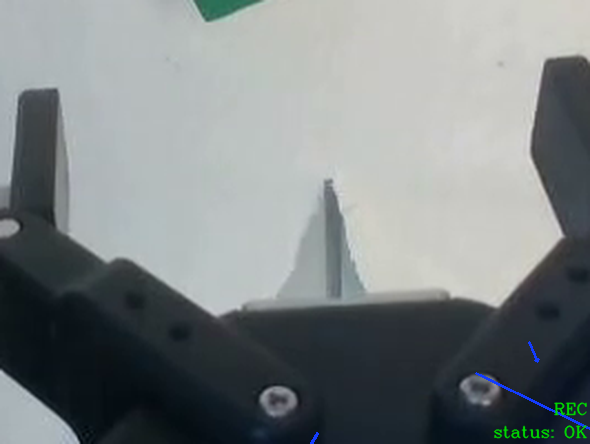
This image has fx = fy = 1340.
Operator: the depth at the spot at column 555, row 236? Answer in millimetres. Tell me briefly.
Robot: Approximately 728 mm.
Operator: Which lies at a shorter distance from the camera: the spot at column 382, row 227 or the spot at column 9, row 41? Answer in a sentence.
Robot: The spot at column 9, row 41 is the nearer one.
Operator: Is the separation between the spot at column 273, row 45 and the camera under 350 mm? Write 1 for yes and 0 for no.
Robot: 0
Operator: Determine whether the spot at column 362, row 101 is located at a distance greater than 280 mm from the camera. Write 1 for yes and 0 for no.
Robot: 1
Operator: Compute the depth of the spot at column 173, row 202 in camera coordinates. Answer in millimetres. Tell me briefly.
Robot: Somewhere near 694 mm.
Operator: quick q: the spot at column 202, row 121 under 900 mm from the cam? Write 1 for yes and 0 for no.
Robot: 1
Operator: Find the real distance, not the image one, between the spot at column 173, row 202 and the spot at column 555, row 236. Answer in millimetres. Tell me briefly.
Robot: 200 mm
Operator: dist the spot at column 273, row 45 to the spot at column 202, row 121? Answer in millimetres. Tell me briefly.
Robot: approx 55 mm
